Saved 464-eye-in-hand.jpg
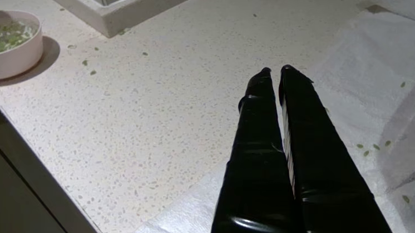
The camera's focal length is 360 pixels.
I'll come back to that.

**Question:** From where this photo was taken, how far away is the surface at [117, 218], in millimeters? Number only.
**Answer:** 364

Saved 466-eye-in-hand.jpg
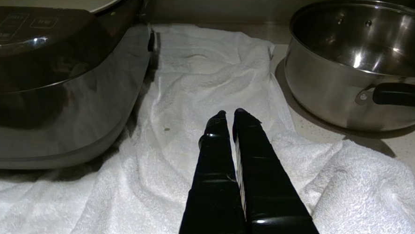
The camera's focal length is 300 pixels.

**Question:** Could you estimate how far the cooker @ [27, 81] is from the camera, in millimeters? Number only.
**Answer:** 275

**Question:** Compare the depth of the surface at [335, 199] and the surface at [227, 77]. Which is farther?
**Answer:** surface at [227, 77]

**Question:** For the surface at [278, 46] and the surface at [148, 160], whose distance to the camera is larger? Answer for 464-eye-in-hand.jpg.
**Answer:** surface at [278, 46]

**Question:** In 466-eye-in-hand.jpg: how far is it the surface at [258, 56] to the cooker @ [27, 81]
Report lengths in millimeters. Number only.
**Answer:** 404

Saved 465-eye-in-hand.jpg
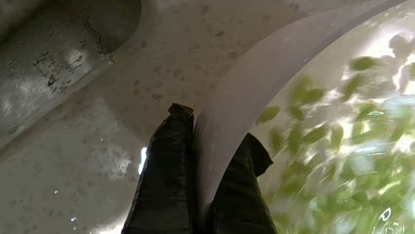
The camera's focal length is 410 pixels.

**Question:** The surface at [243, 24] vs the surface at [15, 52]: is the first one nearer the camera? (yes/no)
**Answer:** Yes

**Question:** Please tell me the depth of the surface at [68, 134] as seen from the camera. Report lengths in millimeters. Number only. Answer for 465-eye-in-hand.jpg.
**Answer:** 156

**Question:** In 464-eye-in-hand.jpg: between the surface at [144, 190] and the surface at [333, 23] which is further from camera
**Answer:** surface at [333, 23]

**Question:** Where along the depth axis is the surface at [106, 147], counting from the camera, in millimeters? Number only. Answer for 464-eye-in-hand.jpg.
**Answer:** 425

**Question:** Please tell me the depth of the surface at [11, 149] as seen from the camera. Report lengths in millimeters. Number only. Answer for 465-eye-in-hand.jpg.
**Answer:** 149

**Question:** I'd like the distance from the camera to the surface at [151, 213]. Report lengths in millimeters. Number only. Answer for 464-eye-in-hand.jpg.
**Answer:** 362

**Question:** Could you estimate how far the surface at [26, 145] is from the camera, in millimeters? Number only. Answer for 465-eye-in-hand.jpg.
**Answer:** 150

